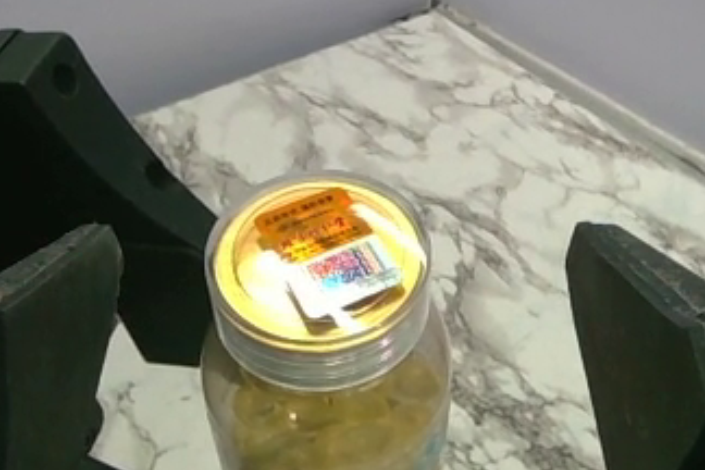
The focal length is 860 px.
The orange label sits 0.6 centimetres from the gripper's fingertips.
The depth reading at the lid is 14.6 centimetres.
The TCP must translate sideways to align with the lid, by 0.5 centimetres to the left.
